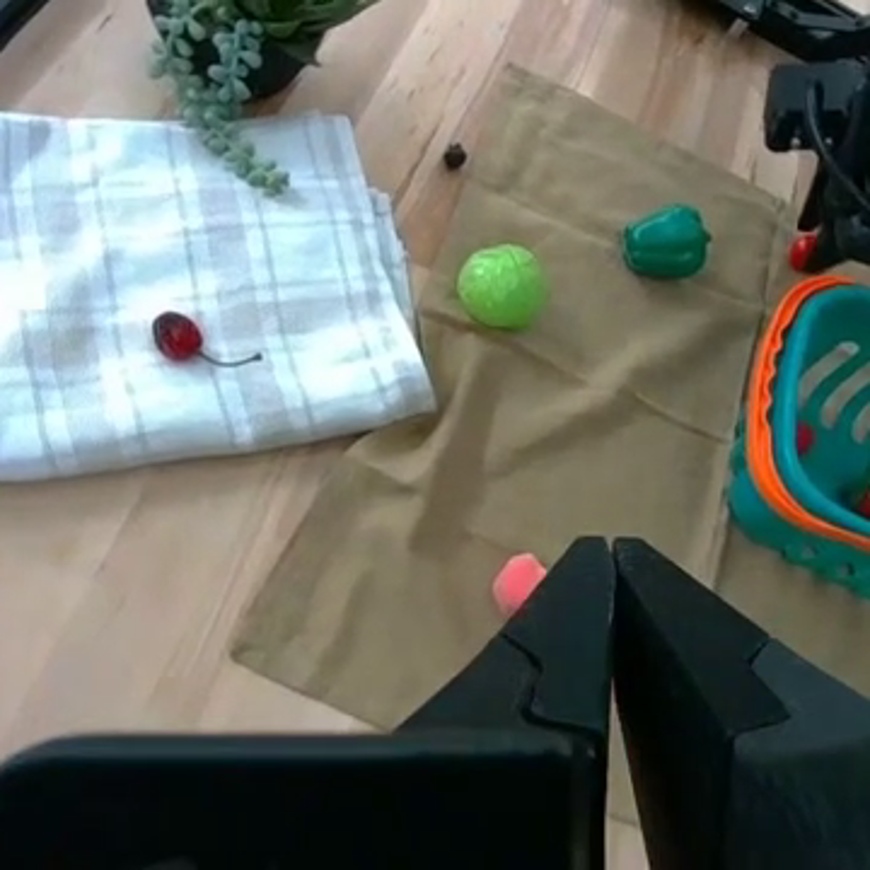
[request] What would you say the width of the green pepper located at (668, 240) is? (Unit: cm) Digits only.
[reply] 5.3
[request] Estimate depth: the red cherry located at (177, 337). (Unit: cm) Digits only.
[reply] 37.6
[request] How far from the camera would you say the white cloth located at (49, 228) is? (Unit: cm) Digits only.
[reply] 38.3
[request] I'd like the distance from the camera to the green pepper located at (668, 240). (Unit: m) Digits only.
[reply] 0.505
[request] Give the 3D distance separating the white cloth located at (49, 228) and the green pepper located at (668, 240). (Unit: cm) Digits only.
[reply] 34.7
